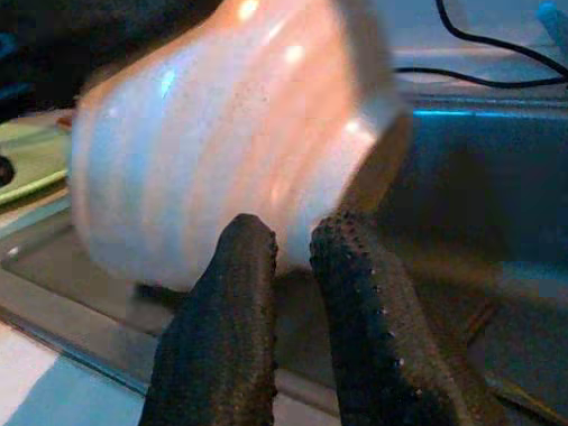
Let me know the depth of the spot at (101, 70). Its depth is about 0.122 meters.
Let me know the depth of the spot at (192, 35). Its depth is about 0.118 meters.
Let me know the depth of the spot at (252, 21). Its depth is about 0.118 meters.
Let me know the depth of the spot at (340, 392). Its depth is about 0.074 meters.
